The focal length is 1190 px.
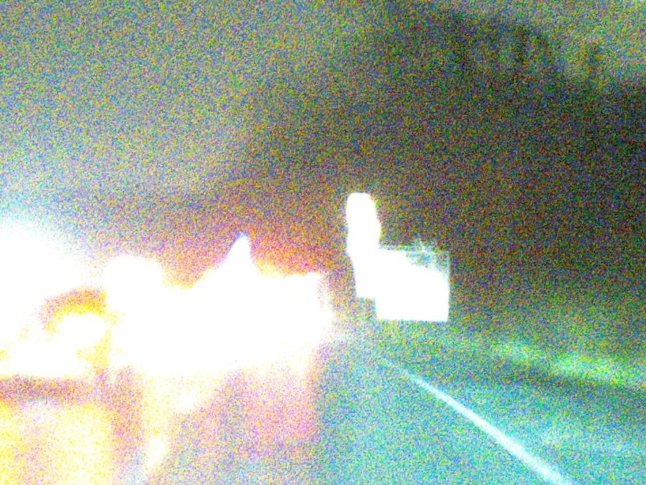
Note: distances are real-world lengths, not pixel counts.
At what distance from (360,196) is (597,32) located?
82.2 feet

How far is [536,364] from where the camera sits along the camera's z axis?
26.6 m

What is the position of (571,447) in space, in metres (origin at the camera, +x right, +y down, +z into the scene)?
(2.37, 1.87, 11.21)

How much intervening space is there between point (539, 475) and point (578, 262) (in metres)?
20.2

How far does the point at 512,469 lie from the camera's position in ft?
32.2

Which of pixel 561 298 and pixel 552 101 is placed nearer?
pixel 561 298

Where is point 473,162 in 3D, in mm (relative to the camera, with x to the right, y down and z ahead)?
(7777, -3944, 61022)

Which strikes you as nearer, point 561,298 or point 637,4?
point 637,4

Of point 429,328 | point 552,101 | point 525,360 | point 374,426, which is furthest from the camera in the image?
point 552,101

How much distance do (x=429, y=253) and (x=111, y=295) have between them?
97.1 feet

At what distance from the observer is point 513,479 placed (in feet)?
31.1

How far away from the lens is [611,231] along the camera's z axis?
24929 mm

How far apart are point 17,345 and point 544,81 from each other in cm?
3191

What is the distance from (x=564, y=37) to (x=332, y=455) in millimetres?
8462

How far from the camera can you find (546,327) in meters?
27.3

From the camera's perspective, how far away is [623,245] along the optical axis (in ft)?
82.0

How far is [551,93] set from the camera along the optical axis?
43.6 meters

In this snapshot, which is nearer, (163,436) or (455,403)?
(163,436)

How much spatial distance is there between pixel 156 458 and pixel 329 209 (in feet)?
103

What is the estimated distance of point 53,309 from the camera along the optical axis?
1532cm

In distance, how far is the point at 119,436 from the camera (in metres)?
11.5

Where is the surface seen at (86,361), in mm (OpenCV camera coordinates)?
(-3063, 1459, 15374)

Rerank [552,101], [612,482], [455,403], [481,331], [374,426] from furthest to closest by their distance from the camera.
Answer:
[552,101] > [481,331] > [455,403] > [374,426] > [612,482]
